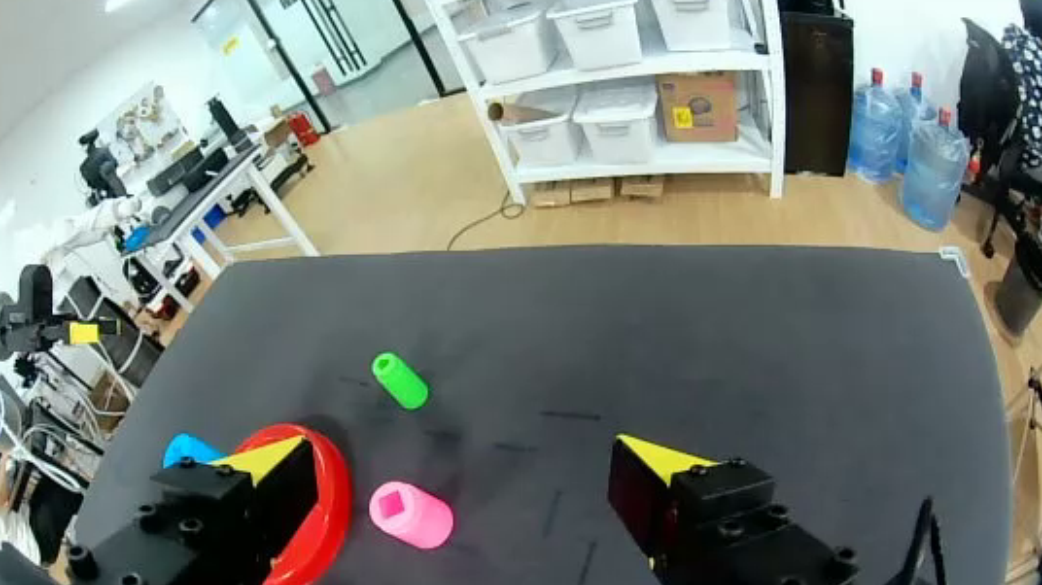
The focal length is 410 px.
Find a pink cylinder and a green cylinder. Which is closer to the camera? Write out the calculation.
Pink cylinder: at (407, 512), depth ≈ 22.9 cm
Green cylinder: at (403, 381), depth ≈ 32.7 cm
Depths: 22.9 < 32.7
Closer to the camera: pink cylinder
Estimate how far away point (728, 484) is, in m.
0.07
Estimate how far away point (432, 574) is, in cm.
24.2
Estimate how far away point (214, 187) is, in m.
1.68
